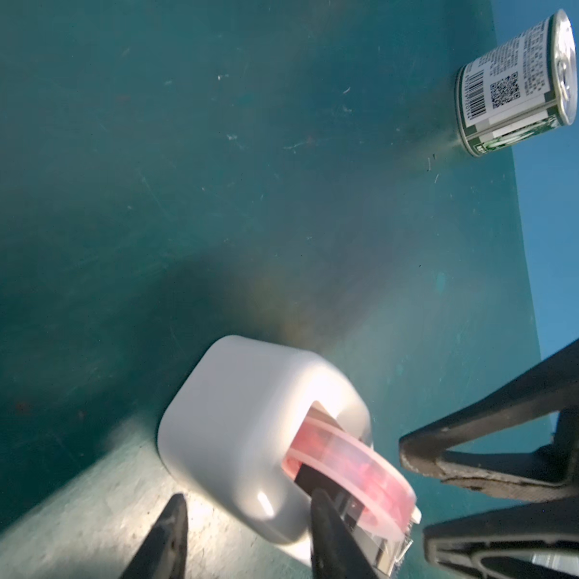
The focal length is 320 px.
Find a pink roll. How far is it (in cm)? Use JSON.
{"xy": [342, 466], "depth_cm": 9.6}
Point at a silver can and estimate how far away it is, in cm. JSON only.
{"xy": [517, 81], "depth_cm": 23.1}
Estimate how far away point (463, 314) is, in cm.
26.7
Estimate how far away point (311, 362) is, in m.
0.105
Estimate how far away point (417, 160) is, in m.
0.223
